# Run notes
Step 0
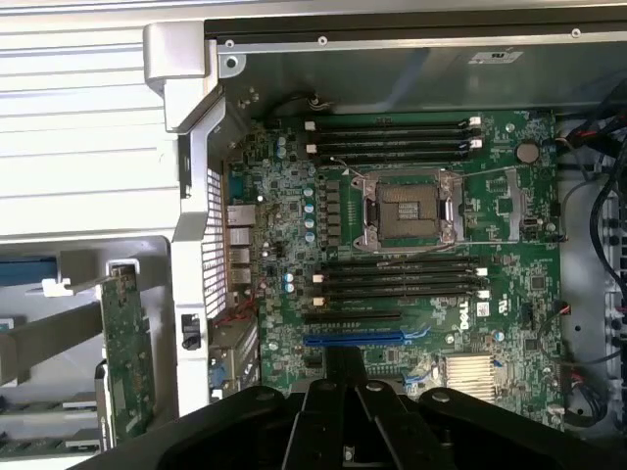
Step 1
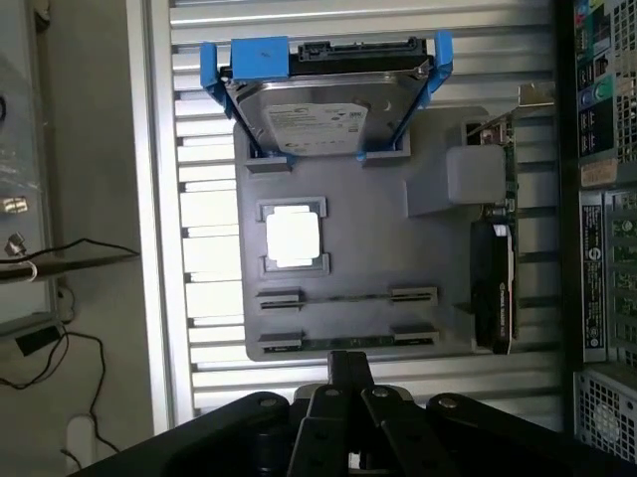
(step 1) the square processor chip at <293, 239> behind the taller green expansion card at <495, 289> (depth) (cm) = 5.5
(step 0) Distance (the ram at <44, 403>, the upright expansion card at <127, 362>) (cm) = 13.1
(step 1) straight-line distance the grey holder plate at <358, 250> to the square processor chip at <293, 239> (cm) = 5.6
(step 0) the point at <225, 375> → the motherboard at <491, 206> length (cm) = 27.3
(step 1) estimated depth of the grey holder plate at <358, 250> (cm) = 33.1
